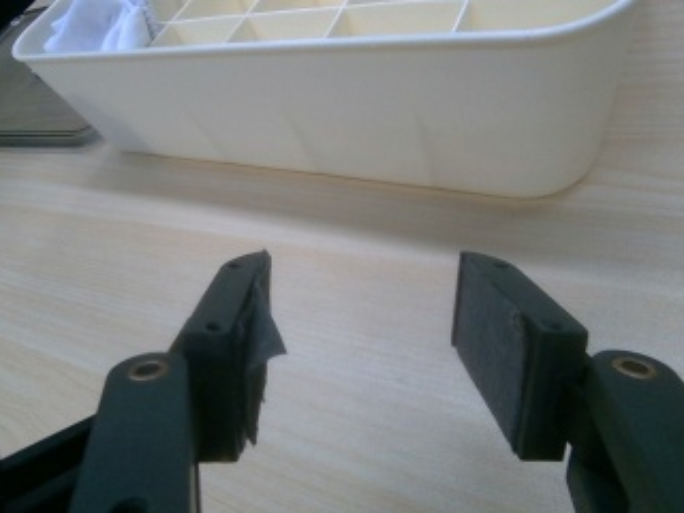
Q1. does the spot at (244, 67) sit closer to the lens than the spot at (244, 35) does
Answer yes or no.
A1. Yes

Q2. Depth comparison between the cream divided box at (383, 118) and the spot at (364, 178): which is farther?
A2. The spot at (364, 178)

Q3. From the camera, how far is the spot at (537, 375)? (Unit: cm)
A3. Around 7.4 cm

